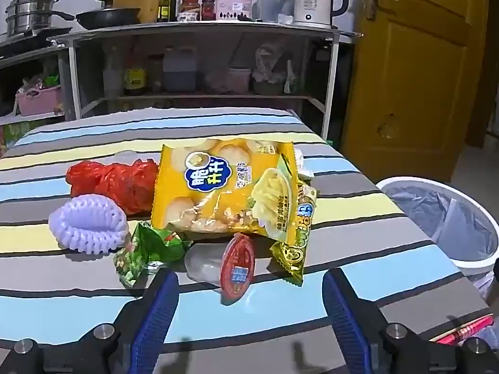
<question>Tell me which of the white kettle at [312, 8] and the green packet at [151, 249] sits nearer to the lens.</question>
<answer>green packet</answer>
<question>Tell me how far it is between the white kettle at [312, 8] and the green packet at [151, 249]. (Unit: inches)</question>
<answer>40.1</answer>
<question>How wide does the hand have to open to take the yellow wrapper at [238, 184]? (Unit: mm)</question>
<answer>120</answer>
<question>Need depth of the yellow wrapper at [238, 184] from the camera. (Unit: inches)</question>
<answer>9.2</answer>
